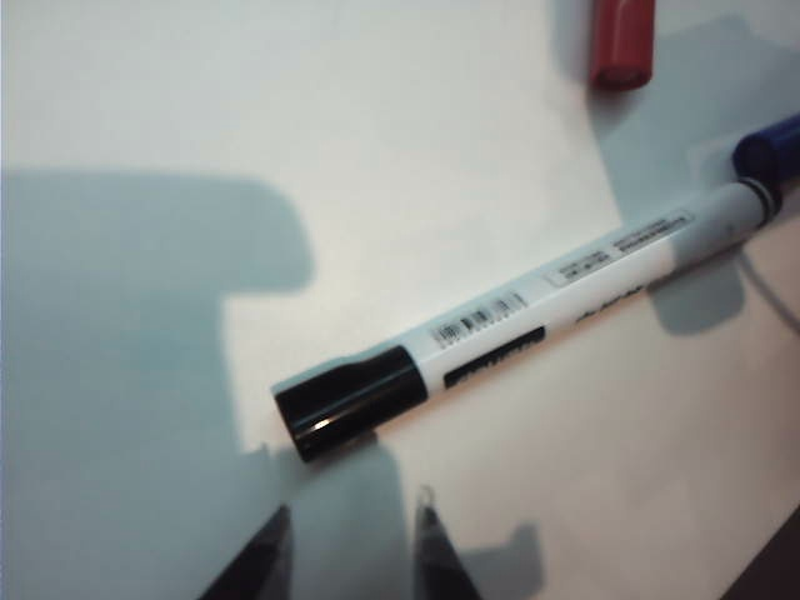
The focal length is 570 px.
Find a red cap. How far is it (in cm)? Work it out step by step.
Location: (623, 40)
Edges: (591, 44), (653, 47)
Size in pixels = sqrt((653 - 591)**2 + (47 - 44)**2) = 62 px
Actual size ~ 1.5 cm
Depth = focal length * actual size / size in pixels = 570 * 1.5 / 62 = 13.8 cm
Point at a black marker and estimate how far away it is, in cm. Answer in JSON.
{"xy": [514, 333], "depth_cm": 13.3}
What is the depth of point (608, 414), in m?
0.153
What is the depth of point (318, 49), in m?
0.135
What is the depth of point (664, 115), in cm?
16.1
